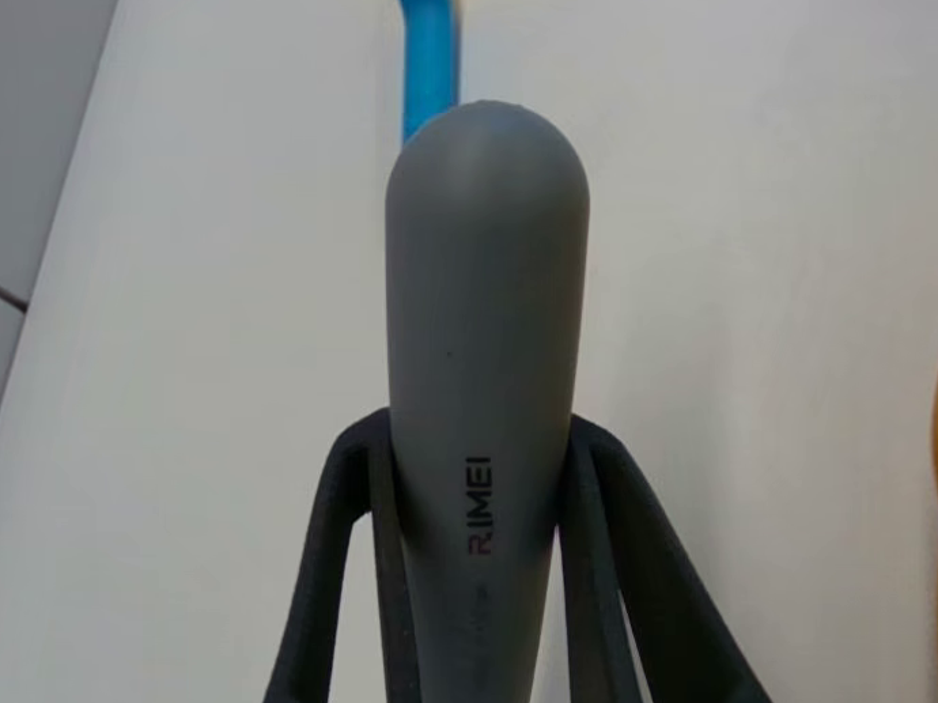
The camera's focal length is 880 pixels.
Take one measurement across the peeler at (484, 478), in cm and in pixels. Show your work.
True span ≈ 2.2 cm
Edges: (397, 477), (559, 480)
Apparent span = √((559 - 397)² + (480 - 477)²) = 162 px
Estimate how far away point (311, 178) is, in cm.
27.1
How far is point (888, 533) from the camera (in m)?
0.179
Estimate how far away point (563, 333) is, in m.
0.105
